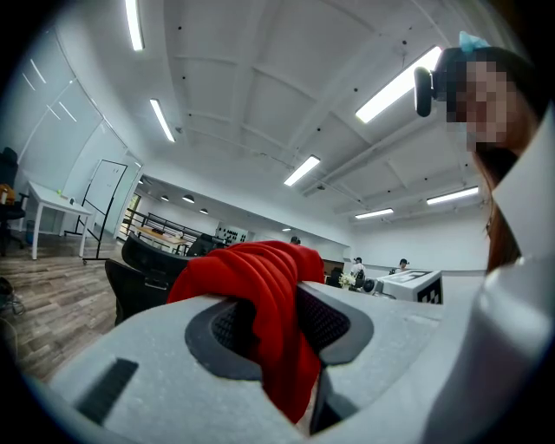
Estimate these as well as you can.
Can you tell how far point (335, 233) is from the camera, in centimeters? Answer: about 537.0 cm
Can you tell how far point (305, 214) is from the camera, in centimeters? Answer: about 500.4 cm
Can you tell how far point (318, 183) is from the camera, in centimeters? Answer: about 417.6 cm
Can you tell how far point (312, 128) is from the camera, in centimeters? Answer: about 246.7 cm
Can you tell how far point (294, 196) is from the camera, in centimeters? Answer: about 492.7 cm
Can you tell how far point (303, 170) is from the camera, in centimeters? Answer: about 261.4 cm
